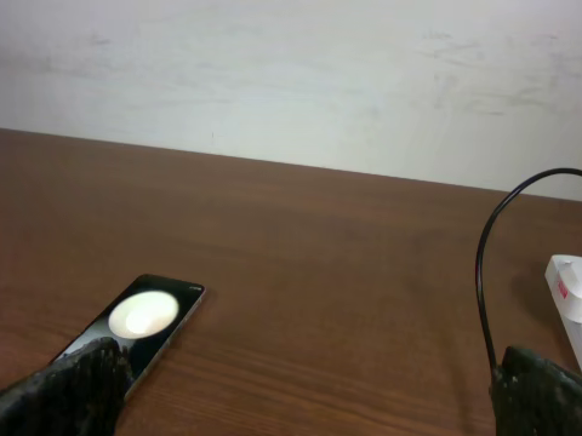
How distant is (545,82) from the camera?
48.9 centimetres

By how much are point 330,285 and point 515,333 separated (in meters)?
0.169

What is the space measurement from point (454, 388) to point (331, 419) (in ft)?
0.311

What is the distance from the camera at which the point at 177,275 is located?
40.2 centimetres

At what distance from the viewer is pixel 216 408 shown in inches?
10.76

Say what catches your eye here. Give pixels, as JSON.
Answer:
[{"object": "black cable", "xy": [479, 273]}]

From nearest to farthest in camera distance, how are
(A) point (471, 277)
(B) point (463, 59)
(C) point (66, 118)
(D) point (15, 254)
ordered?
(A) point (471, 277) → (D) point (15, 254) → (B) point (463, 59) → (C) point (66, 118)

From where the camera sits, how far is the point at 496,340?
1.051 feet

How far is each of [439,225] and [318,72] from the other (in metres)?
0.281

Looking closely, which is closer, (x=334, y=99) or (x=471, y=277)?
(x=471, y=277)

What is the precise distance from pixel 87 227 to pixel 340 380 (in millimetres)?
356

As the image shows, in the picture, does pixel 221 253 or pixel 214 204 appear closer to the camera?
pixel 221 253

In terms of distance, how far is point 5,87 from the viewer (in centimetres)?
76.3

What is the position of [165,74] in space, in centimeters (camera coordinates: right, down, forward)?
(-20.3, -23.4, 65.0)

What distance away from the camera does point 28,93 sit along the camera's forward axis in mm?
753

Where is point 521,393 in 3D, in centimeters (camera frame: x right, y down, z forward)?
(5.0, 3.8, 8.2)

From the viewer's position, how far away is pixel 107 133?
2.431 ft

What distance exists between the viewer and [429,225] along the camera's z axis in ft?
1.588
